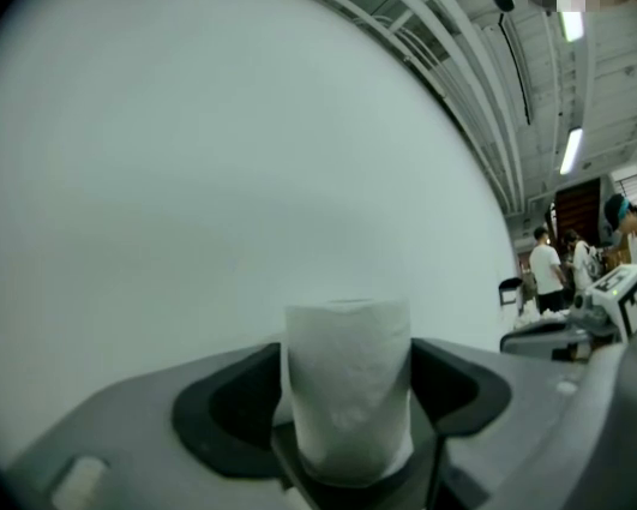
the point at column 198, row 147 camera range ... 0.157 m.
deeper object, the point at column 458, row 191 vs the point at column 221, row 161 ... The point at column 458, row 191.
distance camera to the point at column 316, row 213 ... 0.223 m.
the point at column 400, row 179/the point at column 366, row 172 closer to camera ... The point at column 366, row 172.
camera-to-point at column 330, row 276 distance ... 0.215 m.
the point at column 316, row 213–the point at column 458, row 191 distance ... 0.787 m.
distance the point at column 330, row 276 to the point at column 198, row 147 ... 0.206 m.
